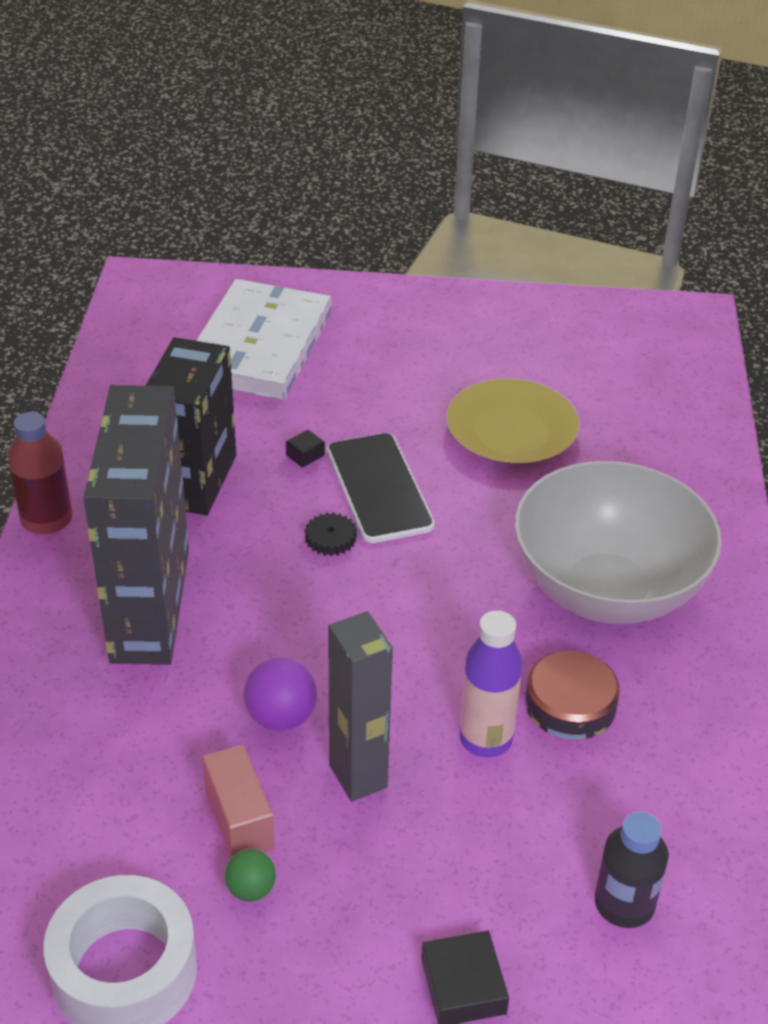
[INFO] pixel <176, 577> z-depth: 5 ft.
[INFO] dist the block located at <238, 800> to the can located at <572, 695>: 1 ft.
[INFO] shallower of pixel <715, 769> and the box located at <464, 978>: The box located at <464, 978>.
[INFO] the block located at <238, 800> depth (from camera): 4 ft.
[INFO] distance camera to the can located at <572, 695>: 4 ft.
